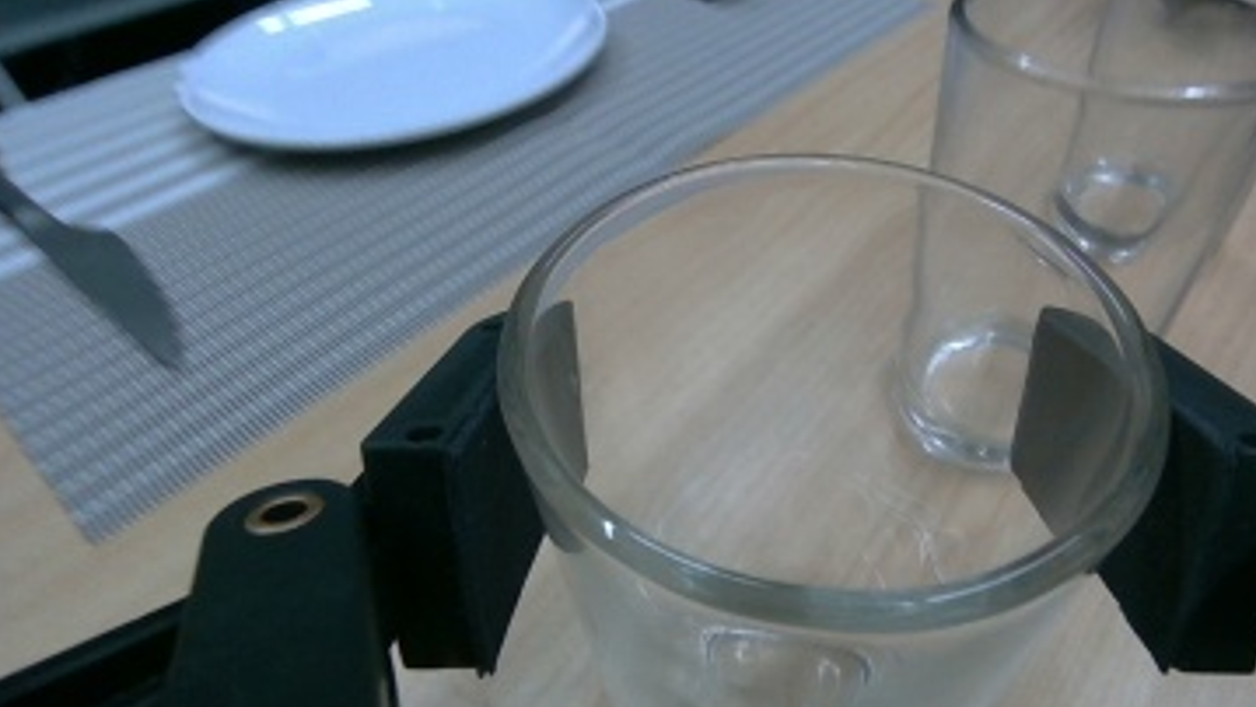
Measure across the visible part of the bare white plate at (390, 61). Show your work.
Physical size ≈ 19.6 cm
Edges: (179, 94), (603, 24)
Apparent size = √((603 − 179)² + (94 − 24)²) = 430 px
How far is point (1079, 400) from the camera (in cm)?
8.9
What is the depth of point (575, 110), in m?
0.35
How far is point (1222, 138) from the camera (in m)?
0.14
